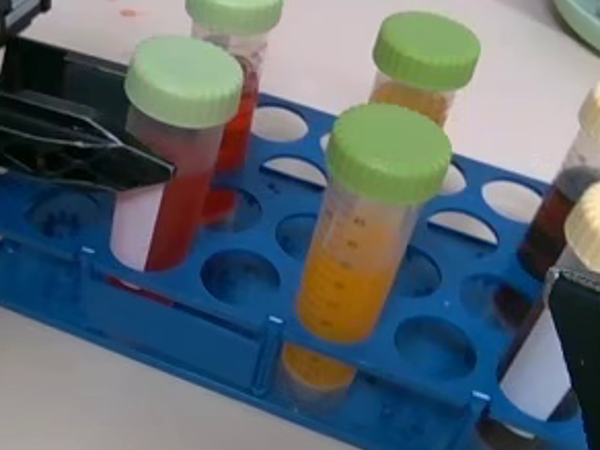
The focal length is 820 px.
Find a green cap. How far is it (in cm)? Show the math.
Pixel: (428, 52)
Opposite edges: (378, 35), (474, 67)
Size in the image = √((474 - 378)² + (67 - 35)²) = 101 px
True size ≈ 3.3 cm
Distance from the camera = focal length · true size / size in the image = 820 · 3.3 / 101 = 26.8 cm
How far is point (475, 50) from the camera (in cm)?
27.0
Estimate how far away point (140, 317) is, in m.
0.288
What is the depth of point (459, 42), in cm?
27.3
